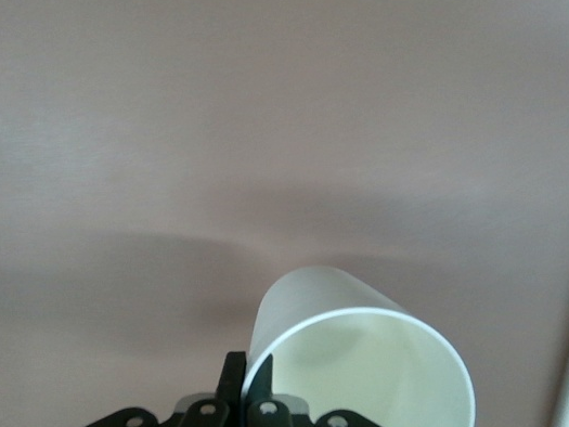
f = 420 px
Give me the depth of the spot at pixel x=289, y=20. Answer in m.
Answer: ~0.268 metres
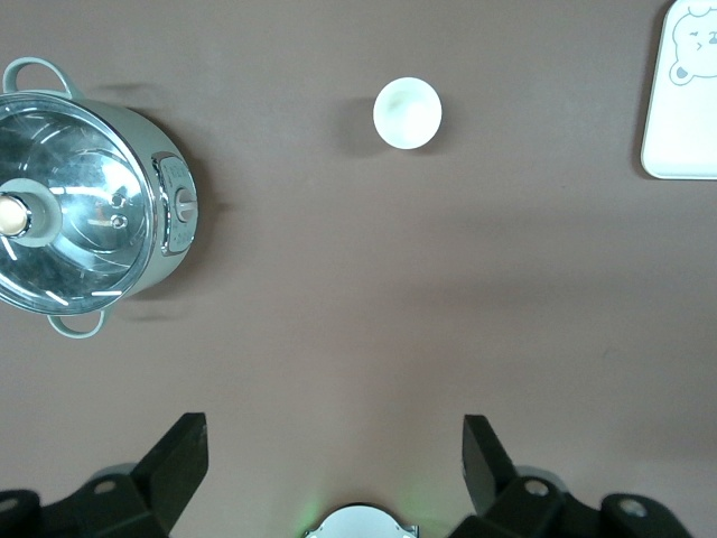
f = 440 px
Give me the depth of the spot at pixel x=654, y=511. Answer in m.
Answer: ~0.094 metres
